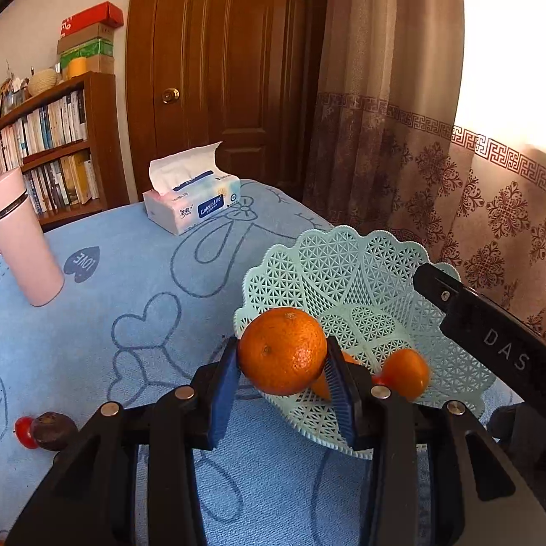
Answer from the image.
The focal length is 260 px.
> How wide should I open the fingers to get around the orange at (283, 345)? Reply in plain English.
The orange at (283, 345): about 3.9 cm.
> Which of the pale green lattice basket and the tissue box at (197, 200) is the camera farther from? Reply in plain English.
It would be the tissue box.
> Next, the distance between the orange at (283, 345) and the tissue box at (197, 200). Reply in plain English.
It's about 29.2 cm.
